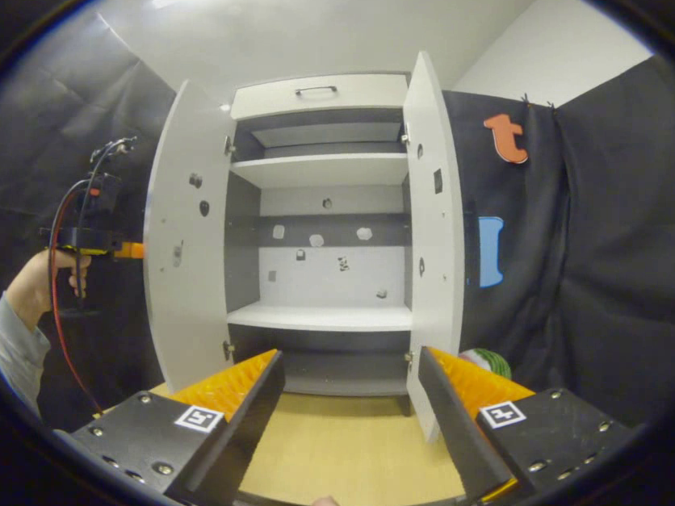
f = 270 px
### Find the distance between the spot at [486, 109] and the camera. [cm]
~83.1 cm

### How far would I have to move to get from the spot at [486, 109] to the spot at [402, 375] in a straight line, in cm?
~122.5 cm

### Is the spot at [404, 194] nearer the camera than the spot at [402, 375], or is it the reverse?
the spot at [402, 375]

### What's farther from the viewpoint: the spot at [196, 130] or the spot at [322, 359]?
the spot at [322, 359]

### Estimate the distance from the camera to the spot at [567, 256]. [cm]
~75.3 cm

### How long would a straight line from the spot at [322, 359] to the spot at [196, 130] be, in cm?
~81.5 cm

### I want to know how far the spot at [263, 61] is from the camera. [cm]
~147.3 cm

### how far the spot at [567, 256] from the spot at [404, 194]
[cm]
~76.9 cm

